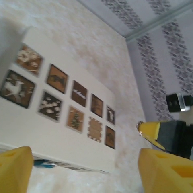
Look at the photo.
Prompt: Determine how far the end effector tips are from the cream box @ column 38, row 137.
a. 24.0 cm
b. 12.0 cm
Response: b

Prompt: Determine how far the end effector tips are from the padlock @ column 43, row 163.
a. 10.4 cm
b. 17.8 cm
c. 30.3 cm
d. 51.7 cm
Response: b

